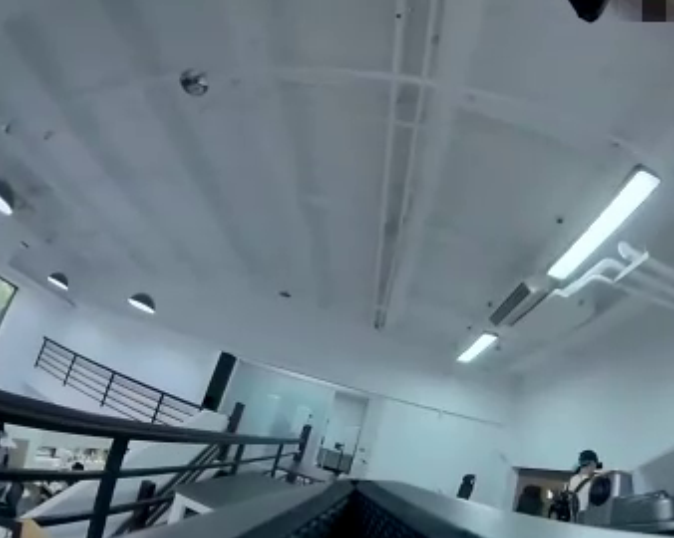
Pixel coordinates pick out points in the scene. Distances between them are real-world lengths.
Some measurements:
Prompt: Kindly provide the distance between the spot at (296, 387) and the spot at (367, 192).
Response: 4.21 meters

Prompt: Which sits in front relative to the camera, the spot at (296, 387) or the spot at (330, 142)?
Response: The spot at (330, 142)

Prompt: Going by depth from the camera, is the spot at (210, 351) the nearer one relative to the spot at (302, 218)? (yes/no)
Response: No

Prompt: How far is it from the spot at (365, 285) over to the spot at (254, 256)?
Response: 2.01 meters

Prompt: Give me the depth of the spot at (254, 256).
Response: 5.28 meters

